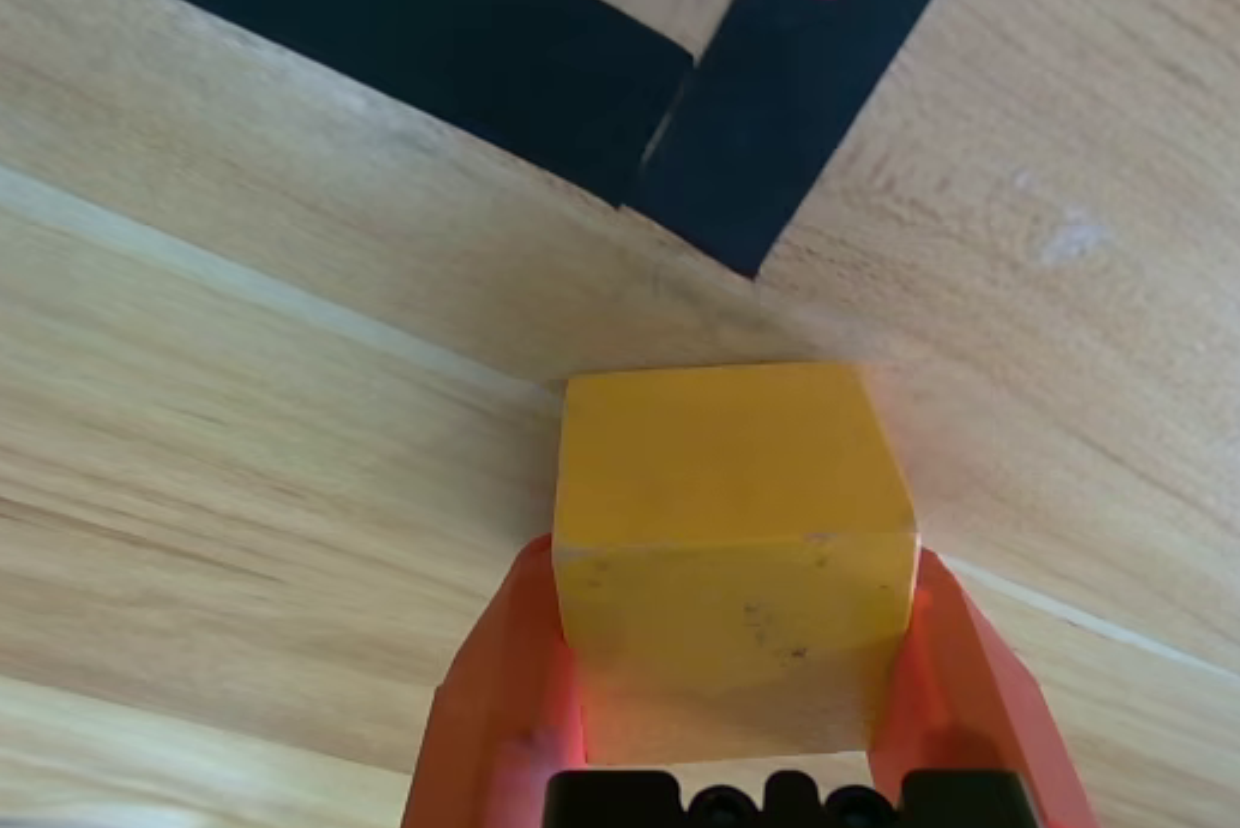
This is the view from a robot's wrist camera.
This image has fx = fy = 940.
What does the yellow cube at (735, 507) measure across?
approximately 1.6 in
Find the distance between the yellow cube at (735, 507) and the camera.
approximately 4.4 in
